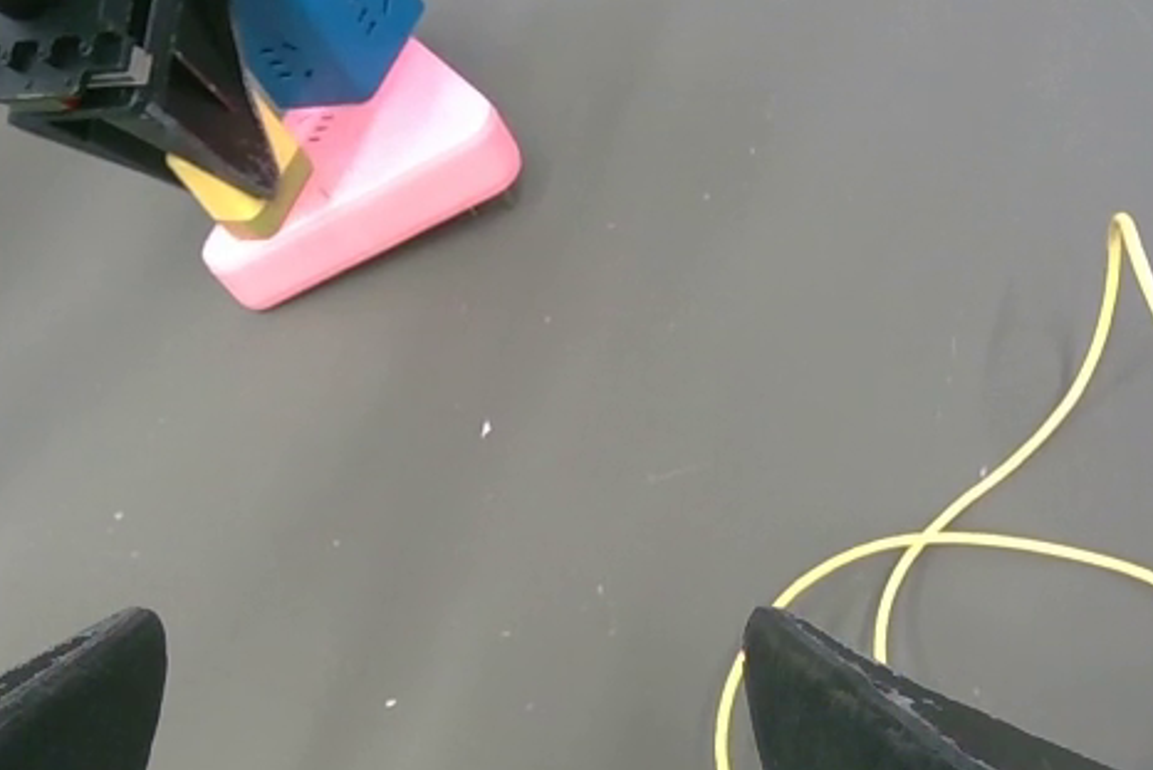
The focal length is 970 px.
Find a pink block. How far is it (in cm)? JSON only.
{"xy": [419, 154], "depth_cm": 38.9}
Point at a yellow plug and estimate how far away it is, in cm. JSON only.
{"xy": [248, 216], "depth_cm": 38.3}
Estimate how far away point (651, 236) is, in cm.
38.3
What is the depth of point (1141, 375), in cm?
30.5
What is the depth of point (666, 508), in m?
0.33
